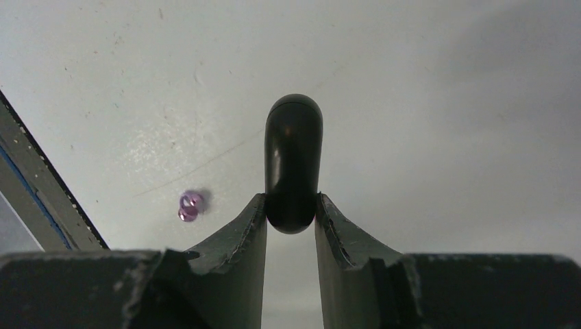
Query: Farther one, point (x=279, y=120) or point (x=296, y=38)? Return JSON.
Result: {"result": "point (x=296, y=38)"}
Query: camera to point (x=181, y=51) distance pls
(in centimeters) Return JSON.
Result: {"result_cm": 23.4}
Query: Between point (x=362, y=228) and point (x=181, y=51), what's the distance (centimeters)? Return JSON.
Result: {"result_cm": 20.4}
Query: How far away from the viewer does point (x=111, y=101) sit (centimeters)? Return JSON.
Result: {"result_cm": 27.8}
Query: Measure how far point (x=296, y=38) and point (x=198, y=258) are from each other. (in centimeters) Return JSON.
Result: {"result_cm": 17.4}
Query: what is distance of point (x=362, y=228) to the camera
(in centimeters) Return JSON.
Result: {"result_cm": 23.9}
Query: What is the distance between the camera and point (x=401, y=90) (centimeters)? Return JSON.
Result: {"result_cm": 19.2}
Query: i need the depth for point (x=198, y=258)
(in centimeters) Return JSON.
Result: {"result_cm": 6.9}
